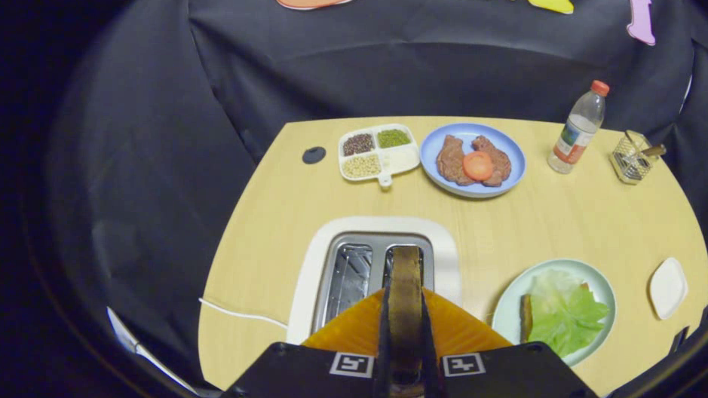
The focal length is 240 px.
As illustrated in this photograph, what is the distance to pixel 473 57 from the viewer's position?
1.574 ft

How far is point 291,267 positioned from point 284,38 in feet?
2.054

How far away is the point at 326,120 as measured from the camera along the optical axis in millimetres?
630

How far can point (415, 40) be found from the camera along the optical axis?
0.480 m

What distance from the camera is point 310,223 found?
0.405m

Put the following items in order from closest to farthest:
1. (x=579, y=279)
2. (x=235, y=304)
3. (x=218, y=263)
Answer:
1. (x=579, y=279)
2. (x=235, y=304)
3. (x=218, y=263)

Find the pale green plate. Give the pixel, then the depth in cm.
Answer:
(602, 283), 18.2 cm

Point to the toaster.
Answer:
(372, 264)

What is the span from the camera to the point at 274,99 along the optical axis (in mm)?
664

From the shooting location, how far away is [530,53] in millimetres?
408

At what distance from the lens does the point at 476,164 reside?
38.9 centimetres

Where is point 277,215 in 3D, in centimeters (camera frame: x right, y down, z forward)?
(-14.1, 3.4, 43.0)

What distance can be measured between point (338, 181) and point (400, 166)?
0.399 ft

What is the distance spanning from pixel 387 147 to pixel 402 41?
0.346 m

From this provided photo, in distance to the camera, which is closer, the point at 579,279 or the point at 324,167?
the point at 579,279

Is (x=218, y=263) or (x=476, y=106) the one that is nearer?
(x=218, y=263)

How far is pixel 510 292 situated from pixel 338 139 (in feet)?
1.619

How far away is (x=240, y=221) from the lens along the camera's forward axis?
1.423 ft

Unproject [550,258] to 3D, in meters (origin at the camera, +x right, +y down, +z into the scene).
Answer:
(0.283, 0.110, 0.264)
